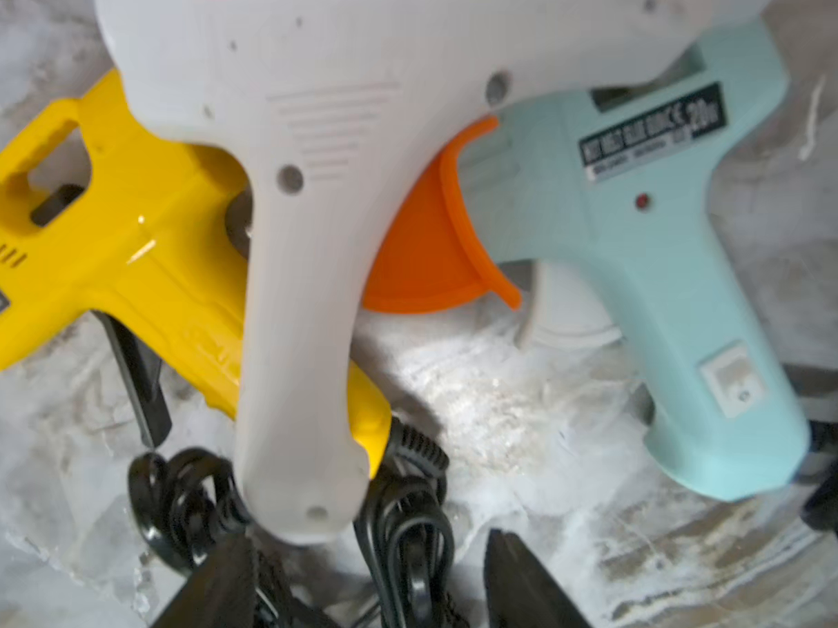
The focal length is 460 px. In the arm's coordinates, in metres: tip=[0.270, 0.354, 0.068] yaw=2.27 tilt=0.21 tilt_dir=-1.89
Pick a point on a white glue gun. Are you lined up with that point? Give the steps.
White glue gun: at (348, 61)
Where the gripper would land: (387, 461)
Offset right in the image ~ -0.004 m
Offset up in the image ~ 0.087 m
Image right, in the arm's axes = (cos(yaw), sin(yaw)) = (cos(2.27), sin(2.27)) = (-0.644, 0.765)
Image up, in the arm's axes = (-sin(yaw), cos(yaw)) = (-0.765, -0.644)
Move = offset right * image right + offset up * image up = -0.004 * (-0.644, 0.765) + 0.087 * (-0.765, -0.644) = (-0.064, -0.059) m
Target = tip + move = (0.270, 0.354) + (-0.064, -0.059) = (0.206, 0.295) m
Distance to move = sqrt((-0.064)**2 + (-0.059)**2) = 0.087 m
Lined up (within 0.02 m)? 0.087 >= 0.02, so no
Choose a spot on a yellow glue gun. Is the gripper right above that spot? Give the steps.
Yellow glue gun: at (63, 255)
Where the gripper would land: (387, 461)
Offset right in the image ~ -0.071 m
Offset up in the image ~ 0.053 m
Image right, in the arm's axes = (cos(yaw), sin(yaw)) = (cos(2.27), sin(2.27)) = (-0.644, 0.765)
Image up, in the arm's axes = (-sin(yaw), cos(yaw)) = (-0.765, -0.644)
Move = offset right * image right + offset up * image up = -0.071 * (-0.644, 0.765) + 0.053 * (-0.765, -0.644) = (0.005, -0.088) m
Target = tip + move = (0.270, 0.354) + (0.005, -0.088) = (0.275, 0.266) m
Distance to move = sqrt(0.005**2 + (-0.088)**2) = 0.088 m
Lined up (within 0.02 m)? 0.088 >= 0.02, so no
